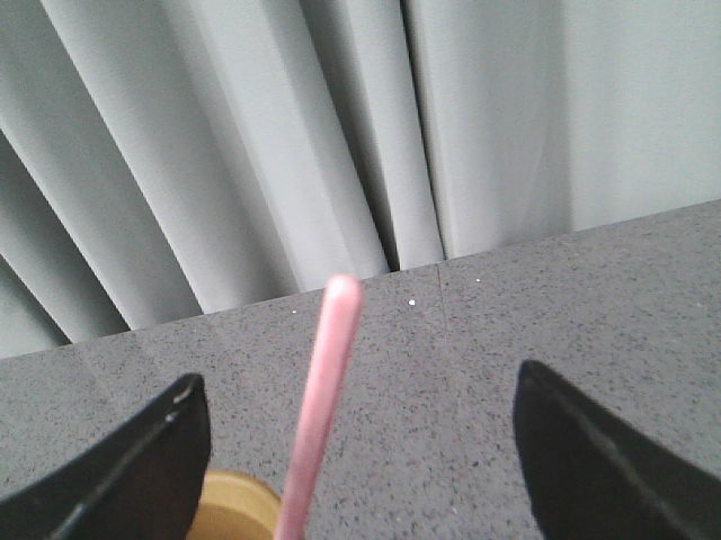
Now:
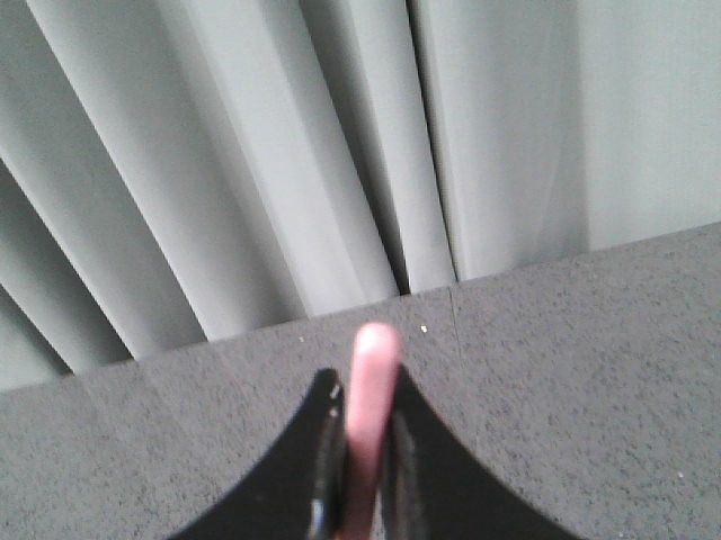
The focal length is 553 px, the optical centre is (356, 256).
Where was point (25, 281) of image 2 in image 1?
[26, 252]
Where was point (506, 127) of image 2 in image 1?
[494, 110]
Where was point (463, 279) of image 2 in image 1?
[451, 257]
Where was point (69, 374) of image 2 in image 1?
[68, 343]
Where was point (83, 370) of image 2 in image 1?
[82, 340]
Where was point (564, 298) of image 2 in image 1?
[546, 275]
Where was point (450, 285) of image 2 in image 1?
[438, 262]
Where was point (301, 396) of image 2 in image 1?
[292, 363]
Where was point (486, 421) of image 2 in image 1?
[467, 385]
